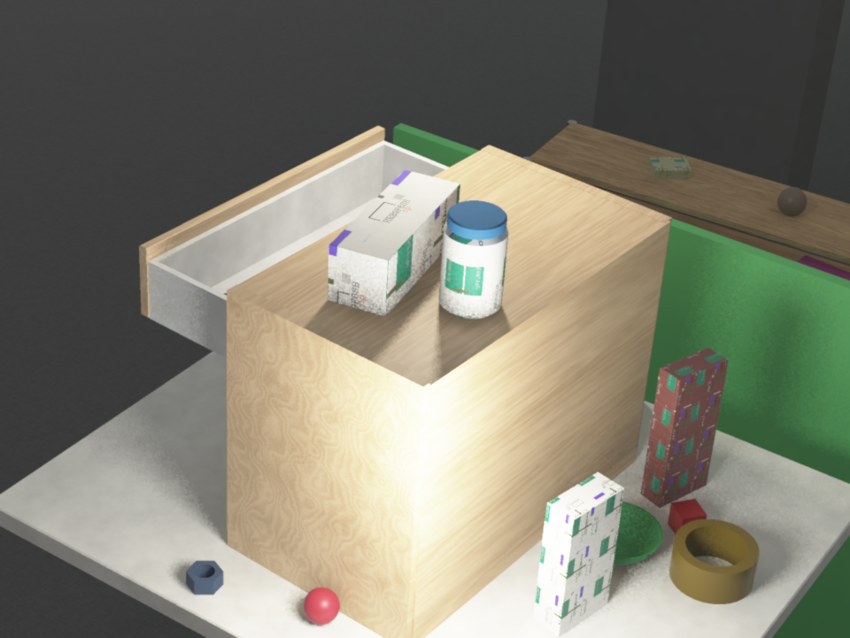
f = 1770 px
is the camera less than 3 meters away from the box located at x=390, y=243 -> yes
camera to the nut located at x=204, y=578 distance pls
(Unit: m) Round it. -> about 2.1 meters
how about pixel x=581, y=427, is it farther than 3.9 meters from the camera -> no
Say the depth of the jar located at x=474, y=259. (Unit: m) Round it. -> about 1.9 meters
